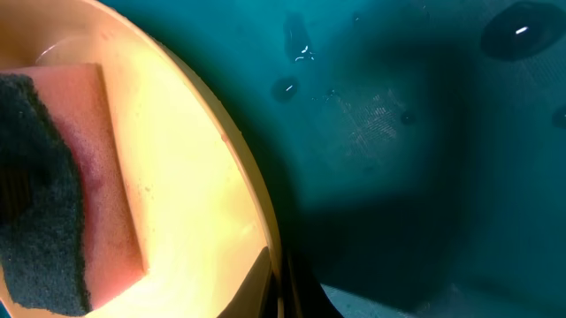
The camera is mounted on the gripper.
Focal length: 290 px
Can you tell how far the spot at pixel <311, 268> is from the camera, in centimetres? It's about 9.6 cm away.
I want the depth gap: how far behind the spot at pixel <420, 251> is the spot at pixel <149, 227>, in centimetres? Depth difference is 3.8 cm.
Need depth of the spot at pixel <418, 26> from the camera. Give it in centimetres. Roughly 6.9 cm.
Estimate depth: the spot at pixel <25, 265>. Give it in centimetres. 11.3 cm or so.
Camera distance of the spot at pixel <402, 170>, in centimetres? The depth is 7.8 cm.
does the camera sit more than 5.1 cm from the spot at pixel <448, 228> Yes
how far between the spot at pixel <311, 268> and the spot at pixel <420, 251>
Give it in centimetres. 3.5 cm or so.
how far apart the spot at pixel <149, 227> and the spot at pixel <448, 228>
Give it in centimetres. roughly 10.9 cm
